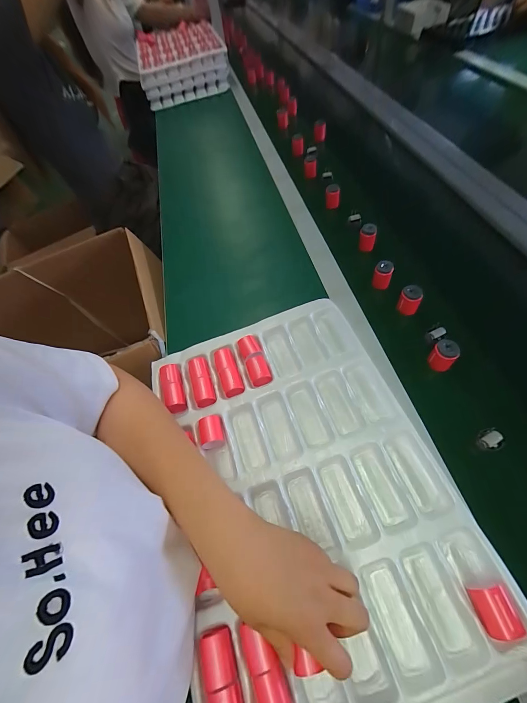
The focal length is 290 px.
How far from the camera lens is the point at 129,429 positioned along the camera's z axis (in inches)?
11.70

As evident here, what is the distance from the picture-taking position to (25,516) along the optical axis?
17.0 cm

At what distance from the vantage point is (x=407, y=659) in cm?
27.1

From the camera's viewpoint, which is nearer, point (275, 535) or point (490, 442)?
point (275, 535)

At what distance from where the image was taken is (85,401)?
0.278 meters

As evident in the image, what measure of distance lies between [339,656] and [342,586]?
4.4 centimetres

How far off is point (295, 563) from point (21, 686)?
18.6cm

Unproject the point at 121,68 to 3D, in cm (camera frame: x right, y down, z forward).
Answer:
(-76.0, -151.3, 155.1)

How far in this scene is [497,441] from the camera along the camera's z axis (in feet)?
1.132

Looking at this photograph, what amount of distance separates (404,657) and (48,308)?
89.4 centimetres

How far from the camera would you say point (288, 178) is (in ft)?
2.463

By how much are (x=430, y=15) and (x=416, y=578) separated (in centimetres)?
173.5

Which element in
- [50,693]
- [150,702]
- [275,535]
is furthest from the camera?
[275,535]

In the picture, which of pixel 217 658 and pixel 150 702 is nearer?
pixel 150 702

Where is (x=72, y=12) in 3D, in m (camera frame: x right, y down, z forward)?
(-0.879, -1.556, 1.333)

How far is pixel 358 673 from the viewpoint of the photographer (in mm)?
270

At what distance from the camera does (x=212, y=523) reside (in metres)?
0.271

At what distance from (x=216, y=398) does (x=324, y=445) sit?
16.2 cm

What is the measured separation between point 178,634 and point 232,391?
25.5 centimetres

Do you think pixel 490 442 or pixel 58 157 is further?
pixel 58 157

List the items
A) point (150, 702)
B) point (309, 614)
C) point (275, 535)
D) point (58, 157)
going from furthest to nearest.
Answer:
point (58, 157) > point (275, 535) > point (309, 614) > point (150, 702)

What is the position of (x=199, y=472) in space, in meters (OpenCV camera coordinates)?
(-0.064, 0.122, 0.293)

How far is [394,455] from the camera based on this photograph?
360 millimetres
